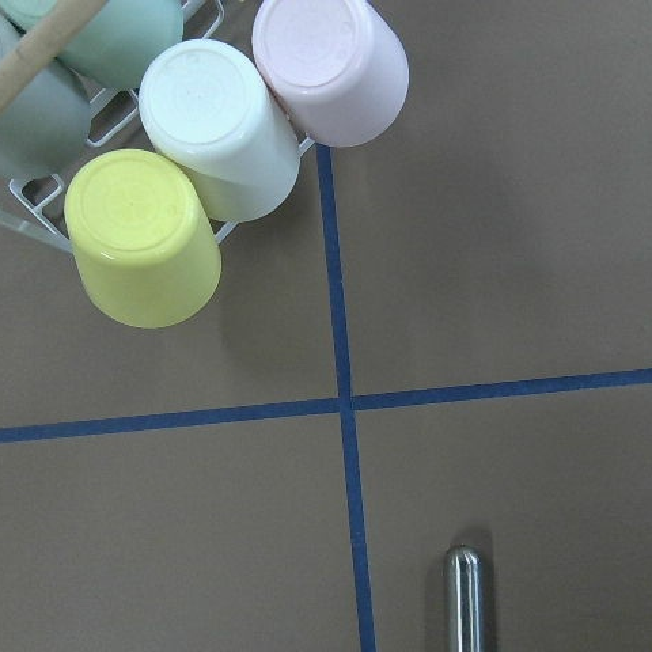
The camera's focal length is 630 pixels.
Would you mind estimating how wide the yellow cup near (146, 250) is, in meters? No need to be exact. Roughly 0.06 meters.
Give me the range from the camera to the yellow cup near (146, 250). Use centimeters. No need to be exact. Roughly 28 centimeters.
